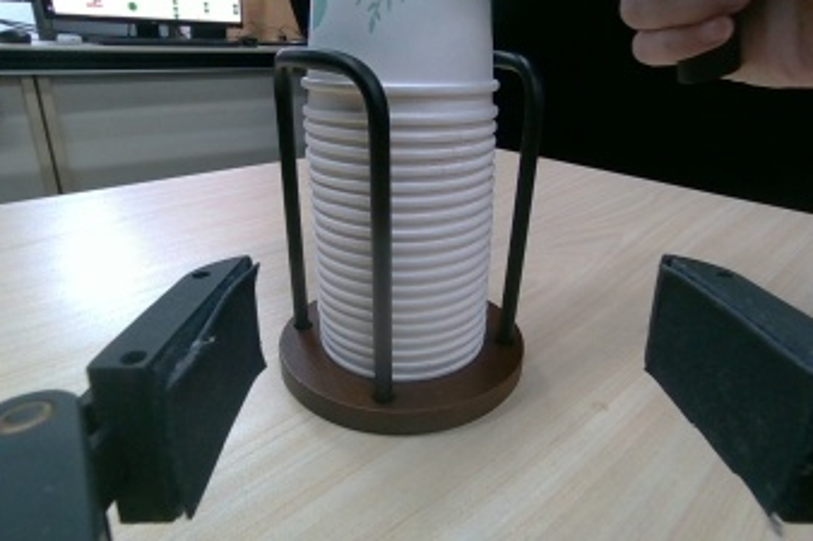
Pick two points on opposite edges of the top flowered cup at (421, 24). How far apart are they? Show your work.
Real size ≈ 5.9 cm
Edges: (311, 24), (489, 24)
Size in the image = 489 - 311 = 178 px
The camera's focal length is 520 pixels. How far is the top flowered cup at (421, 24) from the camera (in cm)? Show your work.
Distance = focal length · real size / size in the image = 520 · 5.9 / 178 = 17.2 cm
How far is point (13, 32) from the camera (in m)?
1.338
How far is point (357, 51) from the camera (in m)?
0.163
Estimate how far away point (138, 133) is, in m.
1.475
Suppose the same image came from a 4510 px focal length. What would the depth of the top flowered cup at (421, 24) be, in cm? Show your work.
Distance = focal length · real size / size in the image = 4510 · 5.9 / 178 = 149.5 cm
